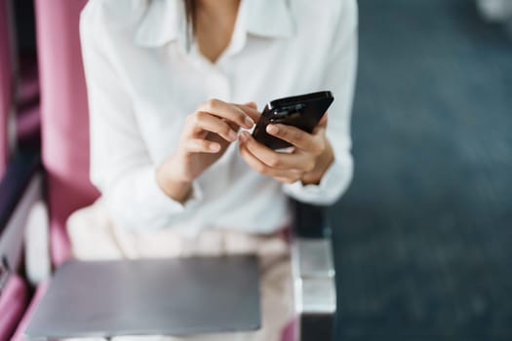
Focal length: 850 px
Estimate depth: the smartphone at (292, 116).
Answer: 1.20 m
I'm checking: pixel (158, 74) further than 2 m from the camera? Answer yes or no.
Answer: No
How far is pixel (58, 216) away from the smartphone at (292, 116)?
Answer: 0.64 m
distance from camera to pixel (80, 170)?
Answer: 1.60 m
